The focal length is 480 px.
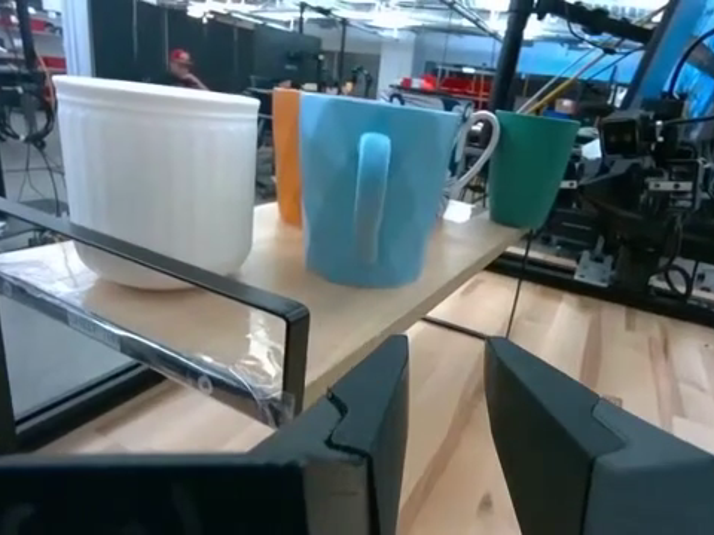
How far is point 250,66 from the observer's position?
139.88 inches

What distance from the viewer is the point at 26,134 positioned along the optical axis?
8.952 ft

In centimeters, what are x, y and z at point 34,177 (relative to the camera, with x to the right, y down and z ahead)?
(-191.8, -53.8, 307.1)

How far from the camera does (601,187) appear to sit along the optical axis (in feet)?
1.74

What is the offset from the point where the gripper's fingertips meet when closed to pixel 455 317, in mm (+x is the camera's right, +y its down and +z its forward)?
(101, 41, 471)

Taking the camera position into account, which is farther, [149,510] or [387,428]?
[387,428]

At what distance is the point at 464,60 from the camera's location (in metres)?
3.77

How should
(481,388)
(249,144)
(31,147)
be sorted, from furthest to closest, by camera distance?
(31,147)
(481,388)
(249,144)

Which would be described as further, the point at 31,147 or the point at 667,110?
the point at 31,147

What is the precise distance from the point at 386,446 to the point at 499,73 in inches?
45.01

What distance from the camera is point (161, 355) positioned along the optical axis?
0.19 m

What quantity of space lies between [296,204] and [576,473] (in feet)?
1.05

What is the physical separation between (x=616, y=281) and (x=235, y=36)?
3.47 m

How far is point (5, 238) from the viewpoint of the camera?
268 mm

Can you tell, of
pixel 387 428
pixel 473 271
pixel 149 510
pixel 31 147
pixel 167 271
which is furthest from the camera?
pixel 31 147

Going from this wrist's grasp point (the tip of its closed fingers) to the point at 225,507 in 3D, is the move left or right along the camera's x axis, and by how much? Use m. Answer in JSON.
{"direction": "left", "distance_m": 0.031}

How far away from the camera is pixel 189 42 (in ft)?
11.36

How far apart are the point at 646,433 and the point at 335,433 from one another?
41mm

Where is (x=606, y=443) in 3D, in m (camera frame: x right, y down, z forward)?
(0.031, 0.022, 0.057)

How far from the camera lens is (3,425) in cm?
29.9

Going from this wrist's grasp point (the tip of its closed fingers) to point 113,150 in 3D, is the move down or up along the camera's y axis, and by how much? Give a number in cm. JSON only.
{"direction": "up", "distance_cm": 6.7}

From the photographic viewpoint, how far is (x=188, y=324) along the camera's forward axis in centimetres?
21.6

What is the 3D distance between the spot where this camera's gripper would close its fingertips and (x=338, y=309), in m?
0.14

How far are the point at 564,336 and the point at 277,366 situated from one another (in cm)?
46.2

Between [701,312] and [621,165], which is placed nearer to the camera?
[621,165]

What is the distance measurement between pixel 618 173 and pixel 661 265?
22.1 centimetres

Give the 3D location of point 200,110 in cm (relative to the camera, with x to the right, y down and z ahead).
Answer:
(-6.5, -6.5, 20.8)
